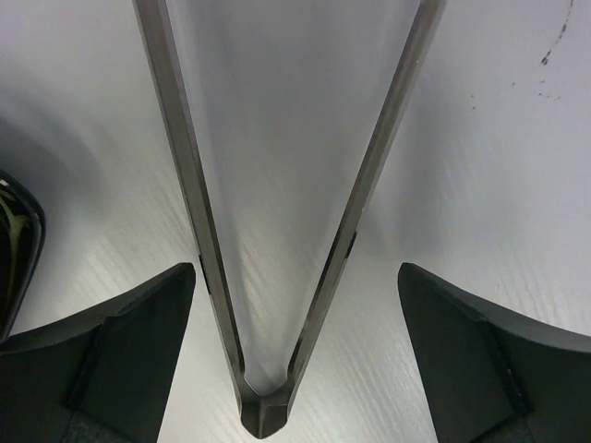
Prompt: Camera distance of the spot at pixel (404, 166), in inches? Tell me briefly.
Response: From the lens, the spot at pixel (404, 166) is about 5.6 in away.

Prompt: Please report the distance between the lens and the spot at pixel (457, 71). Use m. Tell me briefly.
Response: The distance between the lens and the spot at pixel (457, 71) is 0.131 m.

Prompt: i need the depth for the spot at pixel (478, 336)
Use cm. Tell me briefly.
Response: The z-distance from the camera to the spot at pixel (478, 336) is 8.5 cm.

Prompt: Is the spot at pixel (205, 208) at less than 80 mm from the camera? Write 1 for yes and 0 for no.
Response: 0

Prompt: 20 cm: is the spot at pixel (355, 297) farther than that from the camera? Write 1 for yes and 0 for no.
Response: 0

